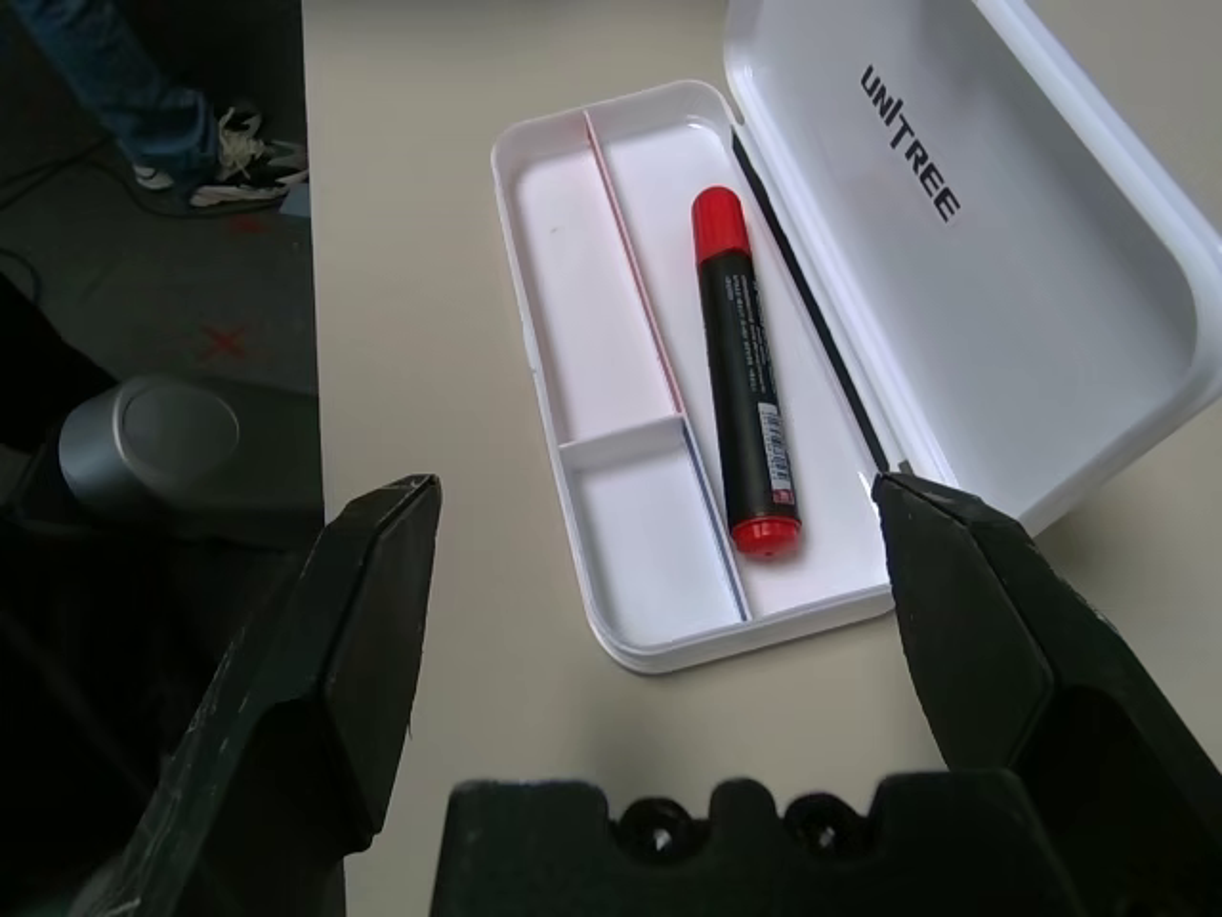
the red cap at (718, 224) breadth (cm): 1.6
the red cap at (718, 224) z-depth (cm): 23.5
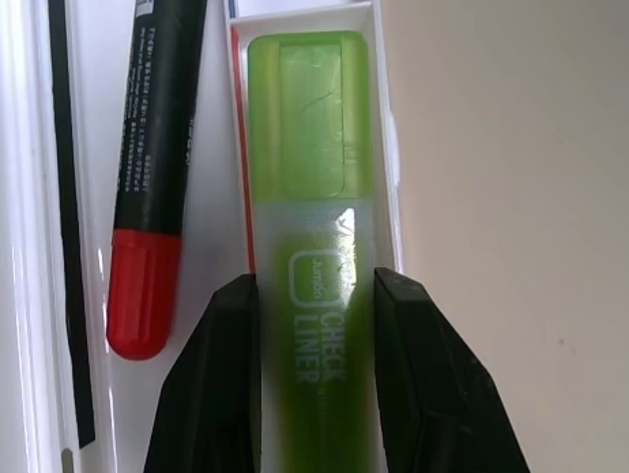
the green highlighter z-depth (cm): 11.0
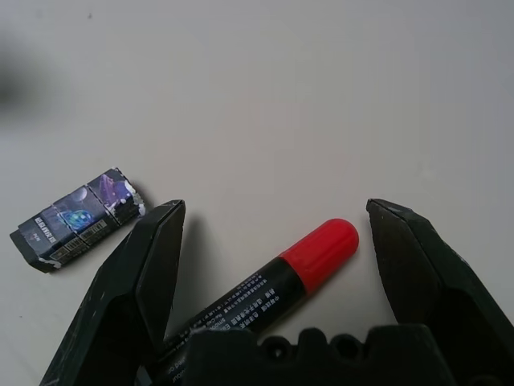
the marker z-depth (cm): 11.1
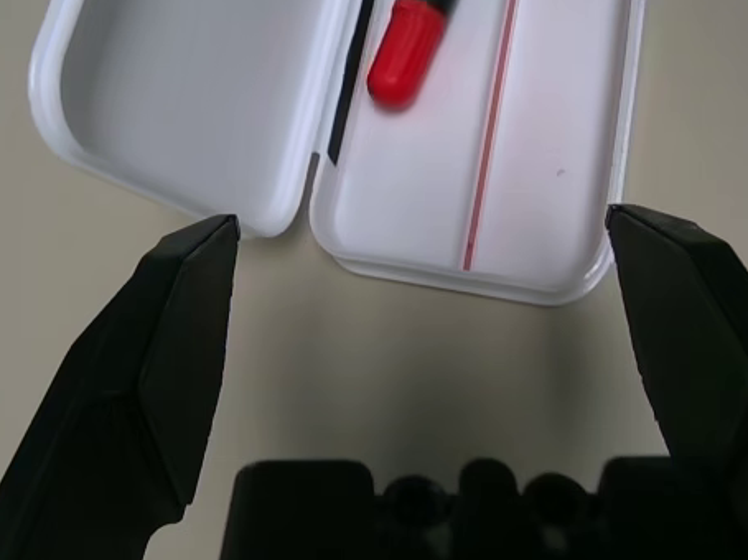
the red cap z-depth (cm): 19.9
